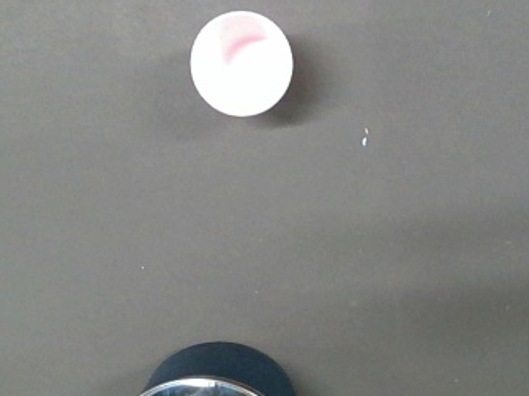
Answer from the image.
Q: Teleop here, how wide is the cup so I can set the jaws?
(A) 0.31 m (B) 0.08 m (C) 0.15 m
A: B
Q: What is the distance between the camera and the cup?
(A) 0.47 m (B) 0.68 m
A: A
